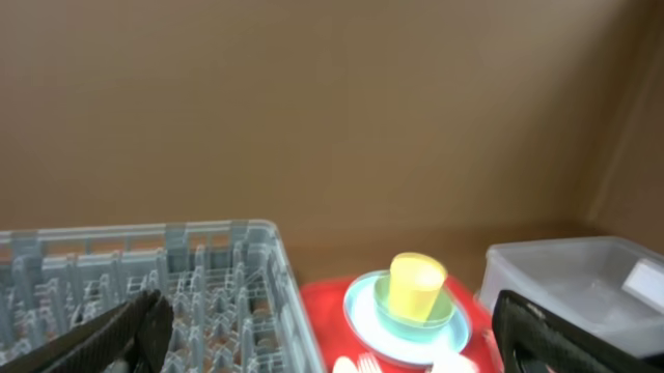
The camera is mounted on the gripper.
**In the actual world, pixel x=95, y=250 is how far from pixel x=528, y=148?
Options: 11.8 centimeters | 23.1 centimeters | 88.8 centimeters | 45.3 centimeters**
88.8 centimeters

**In the actual world, pixel x=436, y=176 is how far from pixel x=420, y=141?
Options: 4.6 centimeters | 9.8 centimeters | 1.0 centimeters | 2.2 centimeters**
9.8 centimeters

**In the actual world, pixel x=35, y=145 is how far from pixel x=248, y=53?
Options: 36.0 centimeters | 19.8 centimeters**
36.0 centimeters

**Please tell me the depth of pixel x=257, y=160 as seen from the camera.
Options: 62.3 centimeters | 43.4 centimeters | 21.0 centimeters | 30.2 centimeters**
62.3 centimeters

**How far is pixel x=528, y=148 from me, looking through this camera?
Options: 153.0 centimeters | 79.7 centimeters**
79.7 centimeters

**is pixel x=35, y=145 closer than 70 centimeters to the camera
Options: Yes | No**
Yes

